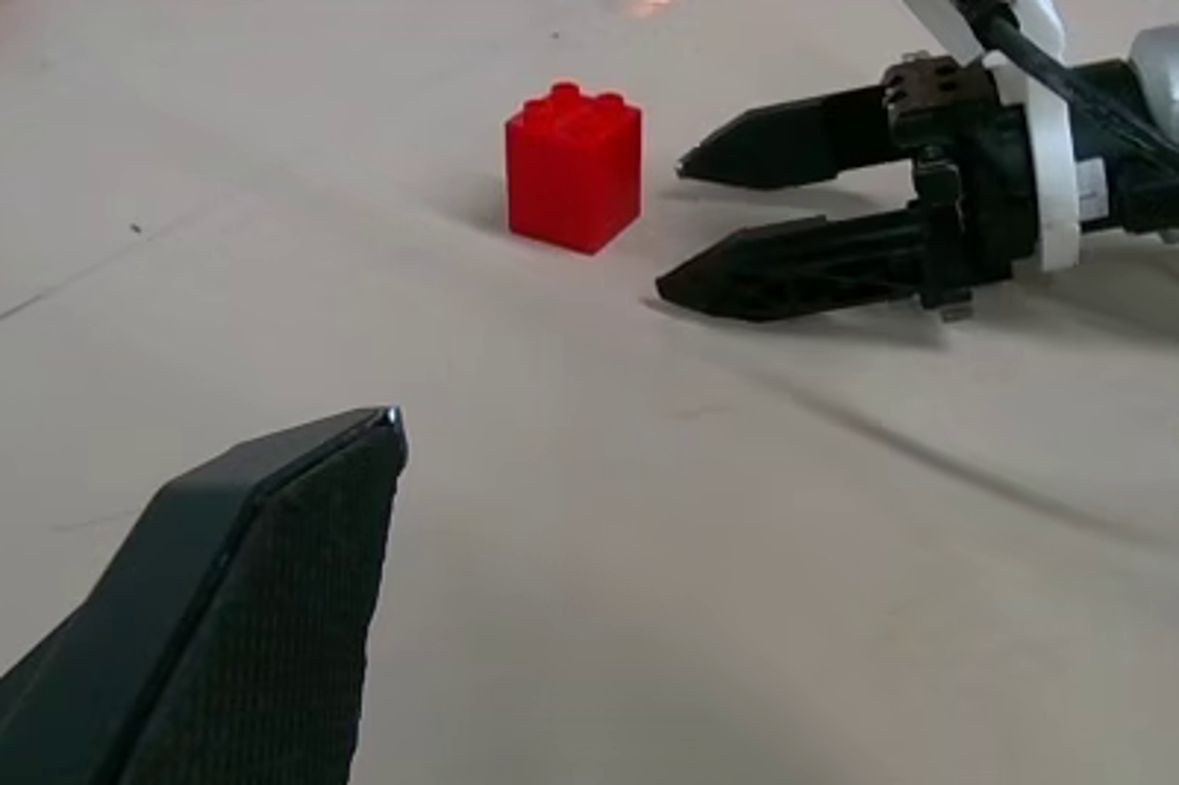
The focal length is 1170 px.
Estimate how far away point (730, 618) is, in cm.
23.5
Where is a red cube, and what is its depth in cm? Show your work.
Pixel: (571, 145)
Endpoints: (574, 86), (574, 248)
Apparent span = 248 - 86 = 162 px
Real span ≈ 4.7 cm
Distance = focal length * real span / apparent span = 1170 * 4.7 / 162 = 33.9 cm
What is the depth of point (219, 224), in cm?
36.3
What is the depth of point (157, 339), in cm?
31.2
